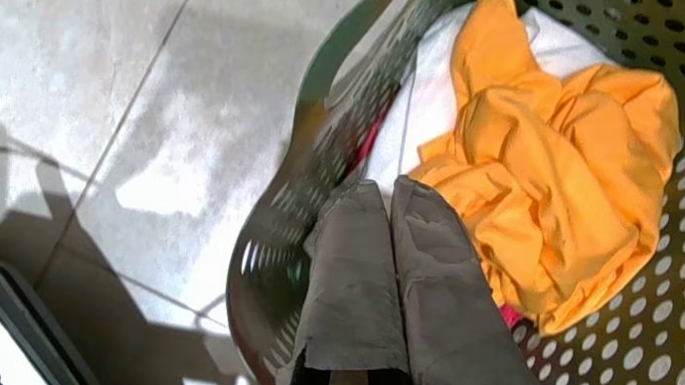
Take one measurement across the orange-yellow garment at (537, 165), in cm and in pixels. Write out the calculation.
Real size ≈ 17.5 cm
Opposite edges: (457, 119), (658, 235)
Size in the image = √((658 - 457)² + (235 - 119)²) = 232 px
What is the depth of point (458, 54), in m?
0.51
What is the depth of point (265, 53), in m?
0.64
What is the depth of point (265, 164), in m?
0.63
